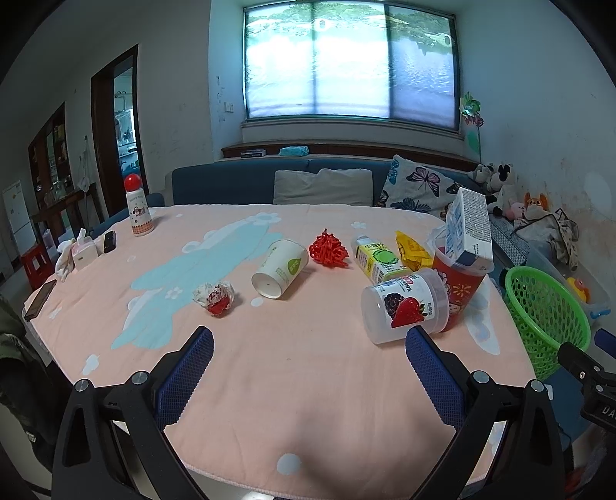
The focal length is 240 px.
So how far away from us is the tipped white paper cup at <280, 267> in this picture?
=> 349 mm
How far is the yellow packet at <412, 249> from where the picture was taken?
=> 355 mm
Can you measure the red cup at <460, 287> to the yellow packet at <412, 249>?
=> 127 mm
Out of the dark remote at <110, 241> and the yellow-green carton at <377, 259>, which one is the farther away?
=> the dark remote
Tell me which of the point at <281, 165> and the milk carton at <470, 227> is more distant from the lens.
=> the point at <281, 165>
